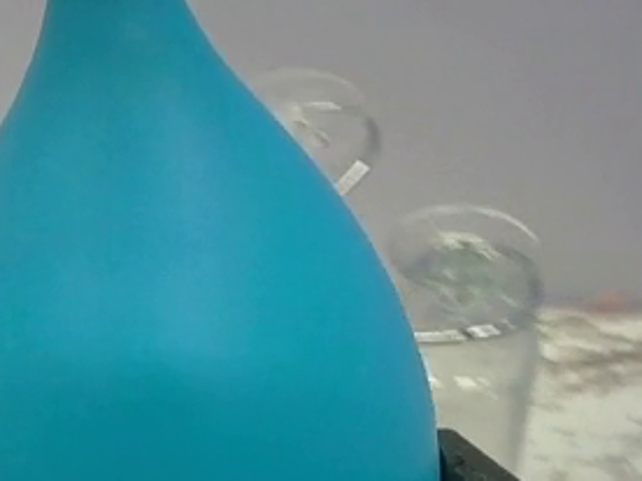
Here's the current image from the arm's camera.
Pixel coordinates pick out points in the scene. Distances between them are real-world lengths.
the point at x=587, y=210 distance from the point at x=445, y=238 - 41.0 centimeters
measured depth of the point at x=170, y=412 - 8.3 centimeters
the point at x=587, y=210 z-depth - 73.2 centimeters
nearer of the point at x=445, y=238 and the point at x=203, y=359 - the point at x=203, y=359
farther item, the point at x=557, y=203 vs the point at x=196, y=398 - the point at x=557, y=203
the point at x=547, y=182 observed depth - 71.3 centimeters
